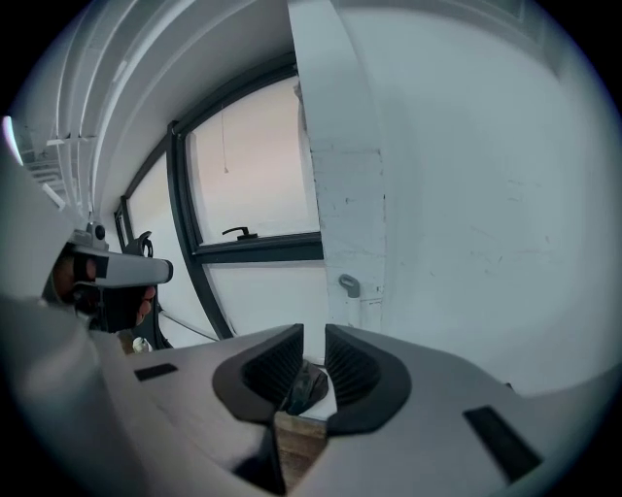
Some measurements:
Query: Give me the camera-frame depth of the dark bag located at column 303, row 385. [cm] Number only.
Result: 67.2
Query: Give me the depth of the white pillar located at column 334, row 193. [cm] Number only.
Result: 21.9
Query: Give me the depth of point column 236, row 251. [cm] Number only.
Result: 69.6
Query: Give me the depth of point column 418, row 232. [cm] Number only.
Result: 24.1
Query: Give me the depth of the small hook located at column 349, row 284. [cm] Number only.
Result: 25.9
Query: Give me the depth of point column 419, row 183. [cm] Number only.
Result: 21.6
